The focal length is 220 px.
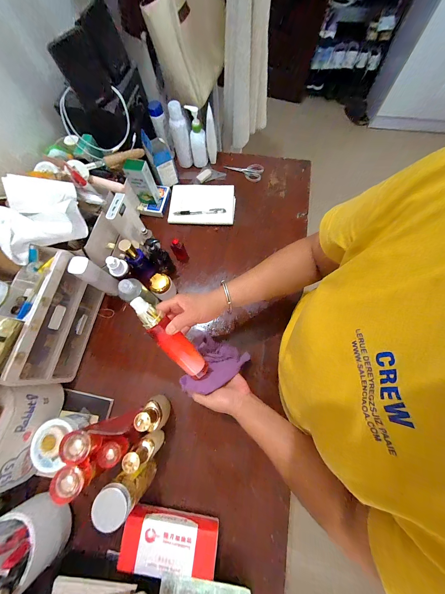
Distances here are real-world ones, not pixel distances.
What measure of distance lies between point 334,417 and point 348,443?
26 mm

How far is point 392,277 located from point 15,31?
3.681ft

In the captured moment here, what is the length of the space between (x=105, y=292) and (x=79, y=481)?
1.274ft

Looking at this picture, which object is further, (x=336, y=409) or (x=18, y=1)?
(x=18, y=1)

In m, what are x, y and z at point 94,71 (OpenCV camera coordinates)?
(-0.289, -0.508, 0.500)

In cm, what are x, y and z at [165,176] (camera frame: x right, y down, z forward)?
(-17.2, -36.5, 67.2)

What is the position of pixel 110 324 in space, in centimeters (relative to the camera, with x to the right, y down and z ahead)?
(-29.9, 7.4, 59.2)

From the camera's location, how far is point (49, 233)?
0.44 meters

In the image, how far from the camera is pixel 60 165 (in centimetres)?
54.3

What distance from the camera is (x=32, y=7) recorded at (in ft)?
1.97

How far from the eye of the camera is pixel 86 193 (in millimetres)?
511

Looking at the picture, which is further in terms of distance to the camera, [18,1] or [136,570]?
[18,1]

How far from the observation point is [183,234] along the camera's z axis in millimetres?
669

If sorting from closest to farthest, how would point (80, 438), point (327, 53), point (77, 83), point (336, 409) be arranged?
point (336, 409) < point (80, 438) < point (77, 83) < point (327, 53)

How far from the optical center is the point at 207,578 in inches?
15.51

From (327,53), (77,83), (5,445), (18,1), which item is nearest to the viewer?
(5,445)

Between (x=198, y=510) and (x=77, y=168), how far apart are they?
80.1 centimetres

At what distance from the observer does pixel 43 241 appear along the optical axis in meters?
0.45

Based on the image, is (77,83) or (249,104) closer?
(77,83)

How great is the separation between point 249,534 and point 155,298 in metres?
0.55

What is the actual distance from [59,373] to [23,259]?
0.839ft

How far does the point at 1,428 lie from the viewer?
0.40 m

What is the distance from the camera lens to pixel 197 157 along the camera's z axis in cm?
71.9
